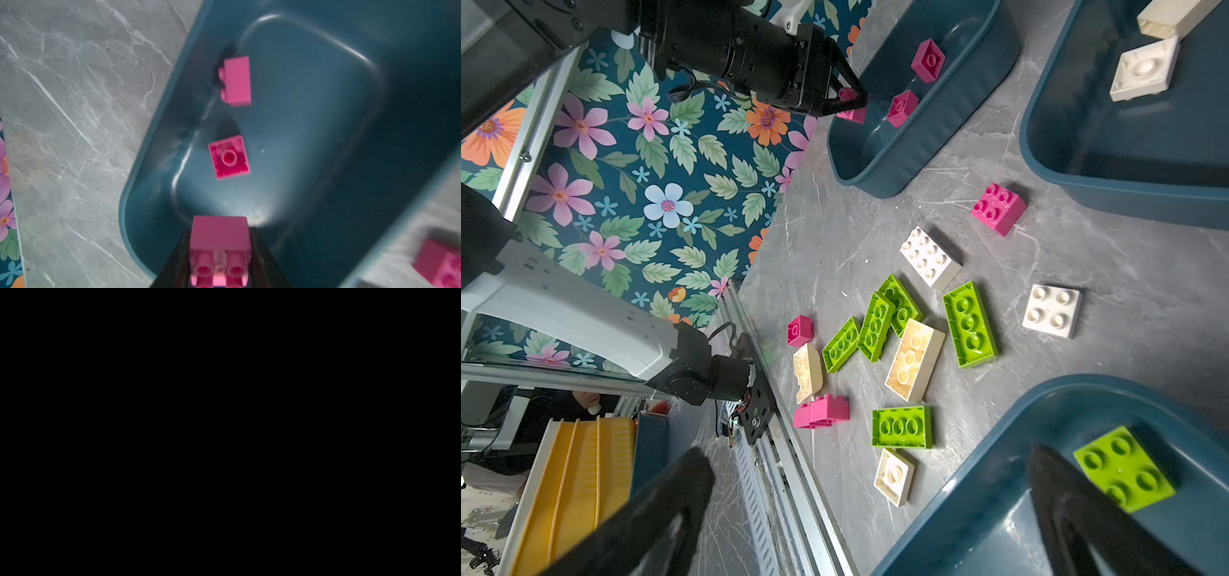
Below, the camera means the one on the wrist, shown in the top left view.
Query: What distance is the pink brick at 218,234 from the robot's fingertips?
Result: Looks like 1.8 cm.
